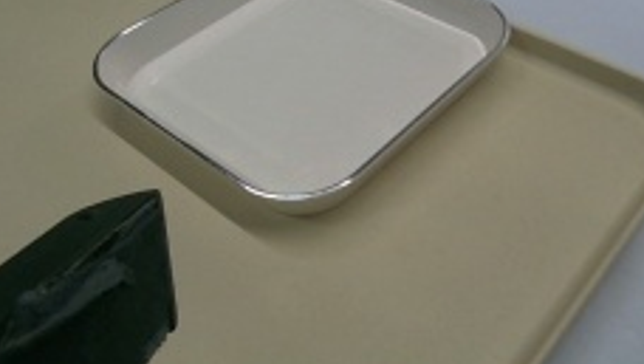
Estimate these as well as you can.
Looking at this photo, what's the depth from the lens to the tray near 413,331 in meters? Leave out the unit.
0.202

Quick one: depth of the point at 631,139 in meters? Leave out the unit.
0.240

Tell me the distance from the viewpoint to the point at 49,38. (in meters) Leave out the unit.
0.349

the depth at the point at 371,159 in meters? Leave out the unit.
0.246

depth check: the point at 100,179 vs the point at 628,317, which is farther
point at 100,179

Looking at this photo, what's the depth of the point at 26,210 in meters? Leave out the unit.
0.268

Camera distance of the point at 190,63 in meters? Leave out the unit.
0.317

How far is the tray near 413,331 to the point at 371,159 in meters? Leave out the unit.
0.074

